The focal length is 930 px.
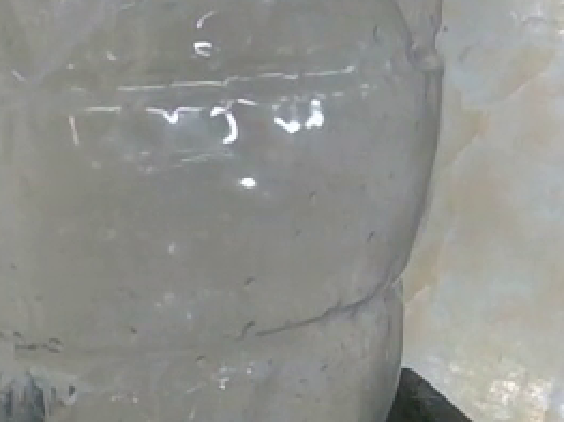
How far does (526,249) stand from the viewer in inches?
9.39

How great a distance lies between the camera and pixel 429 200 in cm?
24.0

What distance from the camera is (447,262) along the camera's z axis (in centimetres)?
23.9

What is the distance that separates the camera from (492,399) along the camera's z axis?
0.237m

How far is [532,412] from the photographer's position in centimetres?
23.6

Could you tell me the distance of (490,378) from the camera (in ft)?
0.779

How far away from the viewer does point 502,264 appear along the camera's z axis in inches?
9.39

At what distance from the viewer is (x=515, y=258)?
23.8 cm

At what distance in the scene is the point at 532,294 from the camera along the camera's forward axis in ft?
0.780
